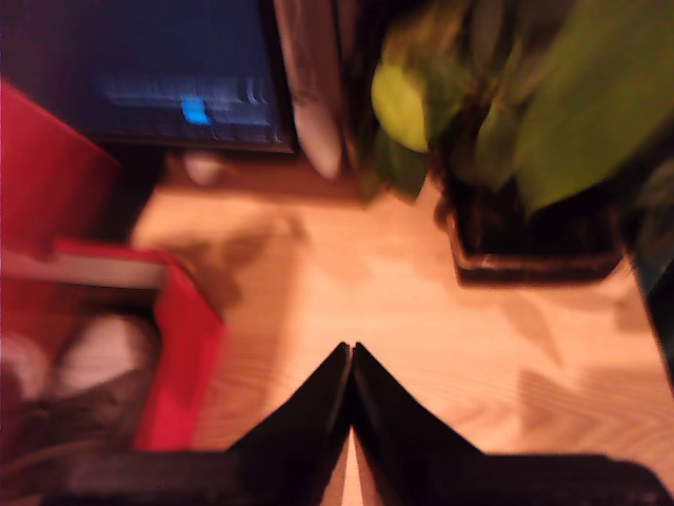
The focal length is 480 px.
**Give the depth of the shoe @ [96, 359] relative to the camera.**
0.282 metres

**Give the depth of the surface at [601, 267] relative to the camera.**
0.363 metres

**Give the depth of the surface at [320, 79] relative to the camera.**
0.416 metres

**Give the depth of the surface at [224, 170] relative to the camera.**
0.501 metres

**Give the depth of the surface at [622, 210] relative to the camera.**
0.371 metres

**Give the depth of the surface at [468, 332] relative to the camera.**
0.380 metres

